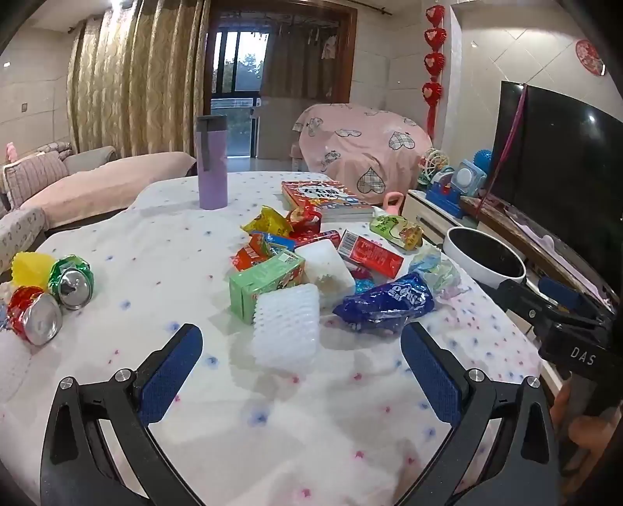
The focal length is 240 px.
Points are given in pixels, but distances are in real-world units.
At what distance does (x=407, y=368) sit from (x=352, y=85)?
2.60 m

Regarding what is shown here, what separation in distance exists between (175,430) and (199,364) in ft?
0.23

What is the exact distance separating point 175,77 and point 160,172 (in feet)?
3.62

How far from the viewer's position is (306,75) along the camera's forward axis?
289.0 cm

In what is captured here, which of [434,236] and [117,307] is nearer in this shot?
[117,307]

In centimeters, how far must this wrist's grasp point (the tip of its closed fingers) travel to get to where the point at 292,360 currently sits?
5.9

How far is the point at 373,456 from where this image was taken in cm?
12.8

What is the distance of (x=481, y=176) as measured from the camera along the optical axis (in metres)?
1.06

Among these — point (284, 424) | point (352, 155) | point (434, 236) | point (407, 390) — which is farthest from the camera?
point (352, 155)

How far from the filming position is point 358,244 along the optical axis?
0.30 metres

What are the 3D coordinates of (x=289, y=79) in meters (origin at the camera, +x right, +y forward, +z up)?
(-0.153, 2.892, 2.639)

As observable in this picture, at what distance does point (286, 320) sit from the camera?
18.9 centimetres

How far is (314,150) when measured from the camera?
6.042 ft

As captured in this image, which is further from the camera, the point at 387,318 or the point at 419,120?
the point at 419,120

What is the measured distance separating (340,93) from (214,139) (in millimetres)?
2289

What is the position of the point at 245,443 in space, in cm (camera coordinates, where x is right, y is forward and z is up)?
(-4.0, 13.4, -13.9)

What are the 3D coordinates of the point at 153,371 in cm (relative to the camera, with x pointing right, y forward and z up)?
(-5.2, 6.7, -4.1)

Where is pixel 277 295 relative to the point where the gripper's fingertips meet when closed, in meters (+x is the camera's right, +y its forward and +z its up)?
(-0.020, 0.083, -0.001)

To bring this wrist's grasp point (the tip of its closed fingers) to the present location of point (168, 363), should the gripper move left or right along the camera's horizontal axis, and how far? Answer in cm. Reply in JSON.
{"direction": "left", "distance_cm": 5.0}

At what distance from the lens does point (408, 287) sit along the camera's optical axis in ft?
0.78

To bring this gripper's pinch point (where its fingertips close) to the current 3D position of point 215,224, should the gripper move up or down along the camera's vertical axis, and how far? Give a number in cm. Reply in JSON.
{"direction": "up", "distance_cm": 9.2}

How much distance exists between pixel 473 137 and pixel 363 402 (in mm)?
1824

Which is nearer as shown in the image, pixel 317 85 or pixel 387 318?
pixel 387 318

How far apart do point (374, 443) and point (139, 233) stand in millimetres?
457

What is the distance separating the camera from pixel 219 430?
140 mm

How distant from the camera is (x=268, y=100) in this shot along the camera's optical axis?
3046mm

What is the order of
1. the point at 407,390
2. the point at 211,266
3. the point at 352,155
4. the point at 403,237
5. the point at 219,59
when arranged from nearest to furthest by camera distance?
1. the point at 407,390
2. the point at 211,266
3. the point at 403,237
4. the point at 352,155
5. the point at 219,59
